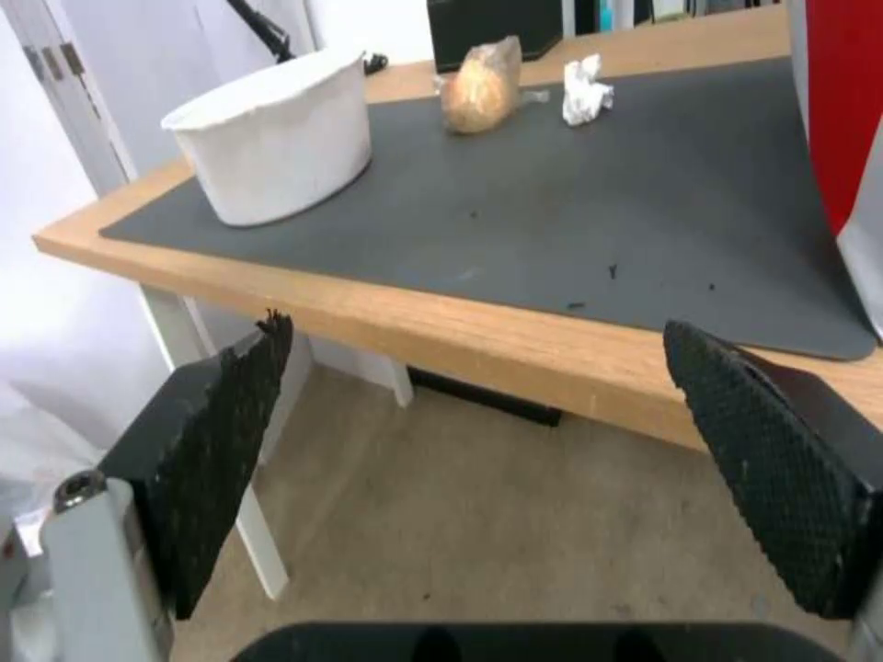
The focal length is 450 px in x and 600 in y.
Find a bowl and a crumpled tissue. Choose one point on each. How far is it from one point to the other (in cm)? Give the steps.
Bowl: at (276, 139), depth ≈ 42.5 cm
Crumpled tissue: at (584, 93), depth ≈ 45.7 cm
Gap across the image ≈ 30.8 cm
Depth gap = 45.7 − 42.5 = 3.2 cm
Distance = √(gap across the image² + depth gap²) = √(30.8² + 3.2²) = 31.0 cm
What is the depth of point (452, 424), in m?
1.361
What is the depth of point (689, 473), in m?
1.090
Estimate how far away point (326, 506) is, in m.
1.274
